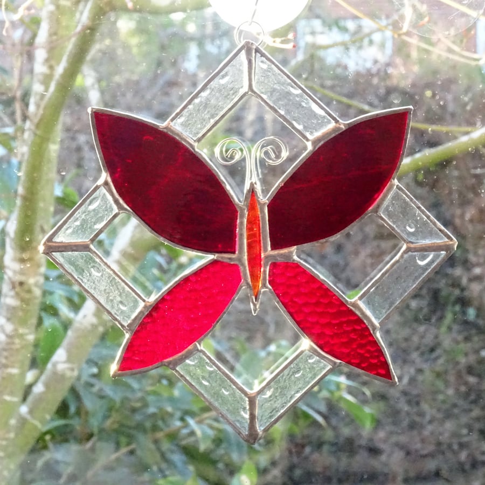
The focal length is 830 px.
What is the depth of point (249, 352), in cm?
36.1
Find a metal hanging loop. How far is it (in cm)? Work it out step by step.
Pixel: (250, 30)
Edge pixels: (234, 32), (265, 34)
Span in the image = sqrt((265 - 234)^2 + (34 - 32)^2) = 31 px
Real span ≈ 1.3 cm
Depth = focal length * real span / span in the image = 830 * 1.3 / 31 = 34.8 cm
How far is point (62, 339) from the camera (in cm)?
37.0
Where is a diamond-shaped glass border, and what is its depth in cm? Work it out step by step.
Pixel: (304, 355)
Edge pixels: (103, 174), (378, 336)
Span in the image = sqrt((378 - 103)^2 + (336 - 174)^2) = 319 px
Real span ≈ 13.3 cm
Depth = focal length * real span / span in the image = 830 * 13.3 / 319 = 34.6 cm
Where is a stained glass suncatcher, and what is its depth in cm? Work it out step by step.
Pixel: (250, 236)
Edge pixels: (66, 220), (450, 249)
Span in the image = sqrt((450 - 66)^2 + (249 - 220)^2) = 385 px
Real span ≈ 15.9 cm
Depth = focal length * real span / span in the image = 830 * 15.9 / 385 = 34.3 cm
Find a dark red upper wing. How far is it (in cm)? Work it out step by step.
Pixel: (166, 184)
Edge pixels: (92, 112), (235, 251)
Span in the image = sqrt((235 - 92)^2 + (251 - 112)^2) = 199 px
Real span ≈ 8.0 cm
Depth = focal length * real span / span in the image = 830 * 8.0 / 199 = 33.4 cm
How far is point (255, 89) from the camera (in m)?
0.336
